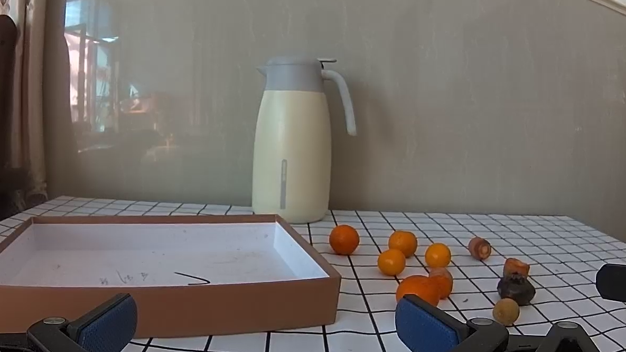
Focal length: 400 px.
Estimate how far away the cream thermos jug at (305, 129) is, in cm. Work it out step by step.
True span ≈ 27.2 cm
Edge pixels: (300, 222), (309, 58)
Apparent span = sqrt((309 - 300)^2 + (222 - 58)^2) = 164 px
Depth = focal length * true span / apparent span = 400 * 27.2 / 164 = 66.3 cm
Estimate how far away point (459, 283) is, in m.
0.425
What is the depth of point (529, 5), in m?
0.675
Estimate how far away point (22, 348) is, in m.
0.079
